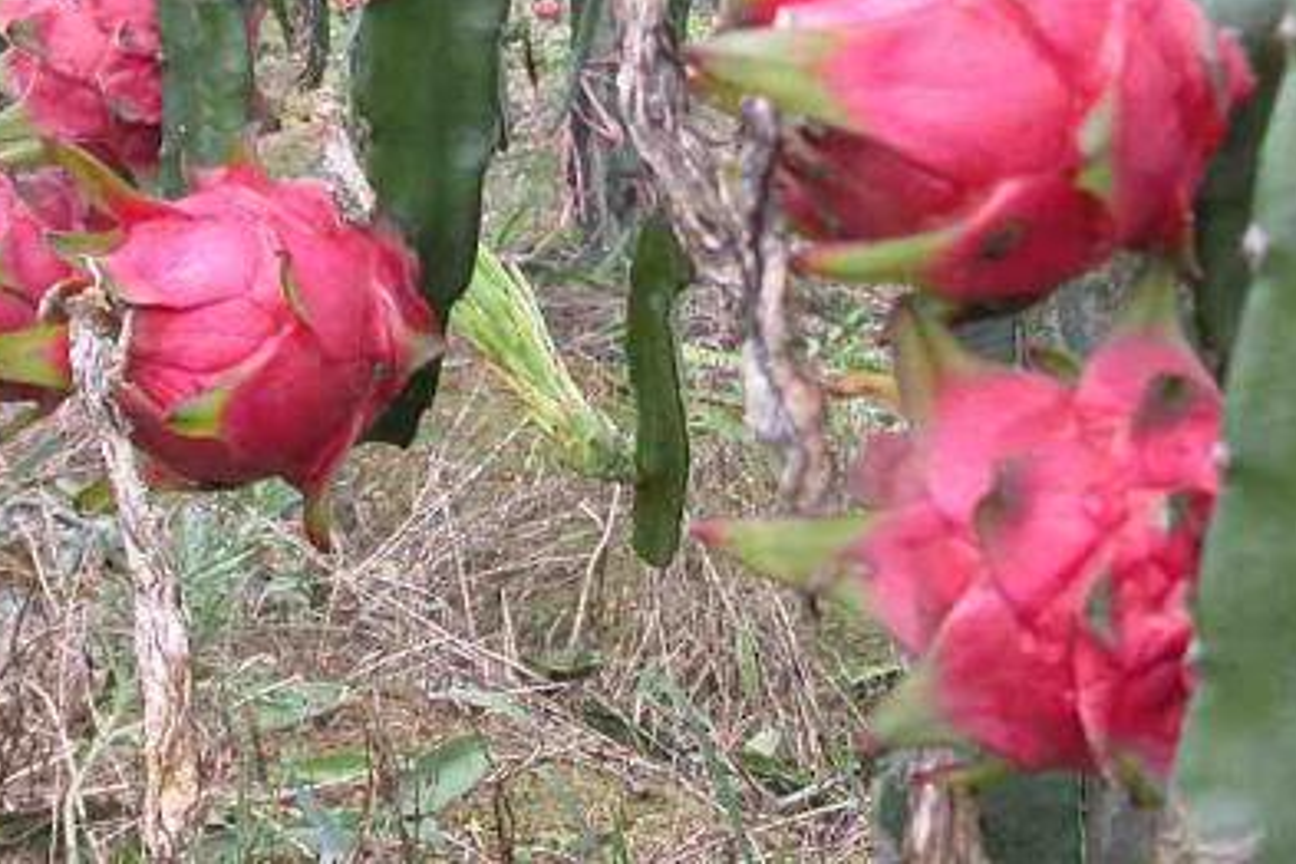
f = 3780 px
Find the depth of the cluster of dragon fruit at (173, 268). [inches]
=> 40.9 inches
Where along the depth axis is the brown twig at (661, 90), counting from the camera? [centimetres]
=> 90.1 centimetres
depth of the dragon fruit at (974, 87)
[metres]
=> 0.837 metres
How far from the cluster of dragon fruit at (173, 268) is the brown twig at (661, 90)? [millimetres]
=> 200 millimetres
